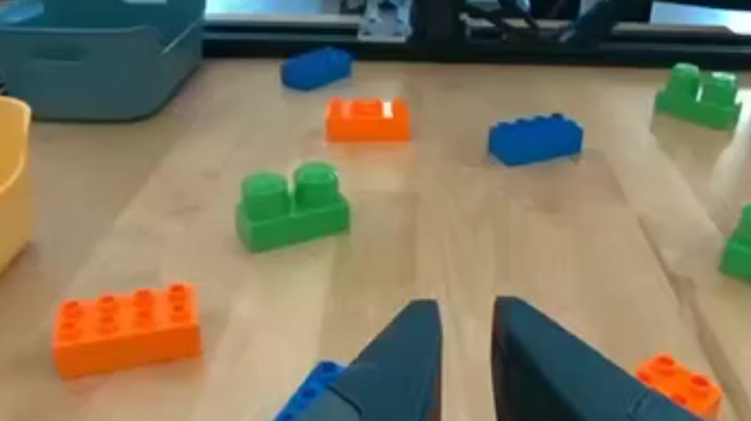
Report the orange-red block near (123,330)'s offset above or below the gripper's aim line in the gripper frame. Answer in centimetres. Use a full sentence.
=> The gripper's vertical error to the orange-red block near (123,330), expressed in its own frame, is 10 cm down.
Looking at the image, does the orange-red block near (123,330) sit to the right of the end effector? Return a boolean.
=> False
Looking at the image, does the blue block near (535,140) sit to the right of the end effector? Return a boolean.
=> True
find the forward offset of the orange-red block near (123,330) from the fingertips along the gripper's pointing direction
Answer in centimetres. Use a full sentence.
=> The along-axis distance from the fingertips to the orange-red block near (123,330) works out to 18 cm.
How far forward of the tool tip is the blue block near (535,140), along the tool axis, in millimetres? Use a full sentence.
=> The forward offset of the blue block near (535,140) from the gripper's fingertips along the gripper's pointing direction is 404 mm.
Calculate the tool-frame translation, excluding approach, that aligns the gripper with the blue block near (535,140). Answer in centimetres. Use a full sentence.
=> To center the blue block near (535,140) on the tool axis, the gripper moves 9 cm right and 7 cm down.
